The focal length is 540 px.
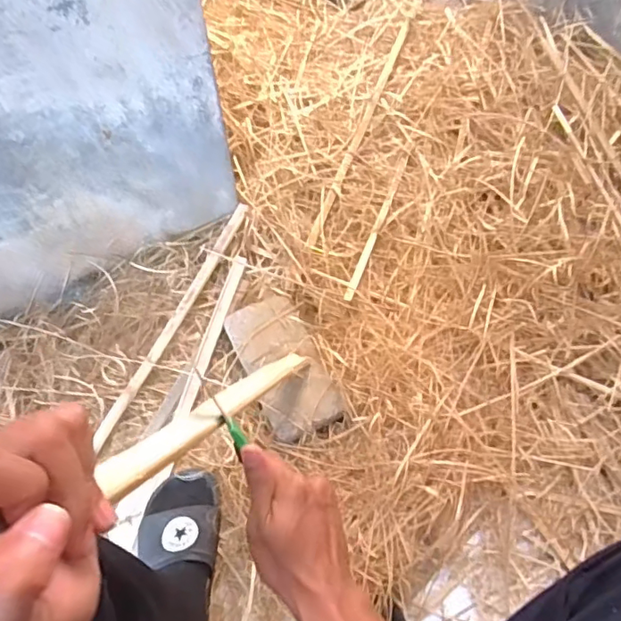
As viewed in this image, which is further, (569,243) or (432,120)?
(432,120)

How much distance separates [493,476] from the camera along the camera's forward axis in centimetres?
71.2

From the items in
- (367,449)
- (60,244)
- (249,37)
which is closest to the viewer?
(367,449)

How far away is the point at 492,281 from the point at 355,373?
0.28m

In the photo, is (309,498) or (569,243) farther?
(569,243)

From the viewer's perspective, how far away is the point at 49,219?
76.8cm

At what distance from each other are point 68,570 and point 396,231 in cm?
80.5

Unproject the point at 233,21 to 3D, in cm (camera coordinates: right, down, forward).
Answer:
(-18.3, -68.5, 128.8)

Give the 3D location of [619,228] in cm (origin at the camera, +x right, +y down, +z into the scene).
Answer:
(48.7, -12.8, 85.5)

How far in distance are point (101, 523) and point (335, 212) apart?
0.78 m

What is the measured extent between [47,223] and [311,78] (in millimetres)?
623

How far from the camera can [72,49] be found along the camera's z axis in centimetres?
60.2

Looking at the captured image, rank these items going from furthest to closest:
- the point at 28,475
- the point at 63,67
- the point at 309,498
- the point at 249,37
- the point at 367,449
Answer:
1. the point at 249,37
2. the point at 367,449
3. the point at 63,67
4. the point at 309,498
5. the point at 28,475

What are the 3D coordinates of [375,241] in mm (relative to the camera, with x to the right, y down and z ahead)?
(110, -117, 921)

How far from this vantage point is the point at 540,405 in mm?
793

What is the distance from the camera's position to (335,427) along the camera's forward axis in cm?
76.5

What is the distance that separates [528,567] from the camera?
2.330 ft

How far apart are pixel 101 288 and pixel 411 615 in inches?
25.99

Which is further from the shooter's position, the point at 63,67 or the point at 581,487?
the point at 581,487

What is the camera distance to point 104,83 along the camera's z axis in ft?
2.14

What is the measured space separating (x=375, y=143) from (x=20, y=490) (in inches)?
37.18

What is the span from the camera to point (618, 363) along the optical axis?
0.79 m

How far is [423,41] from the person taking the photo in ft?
3.73
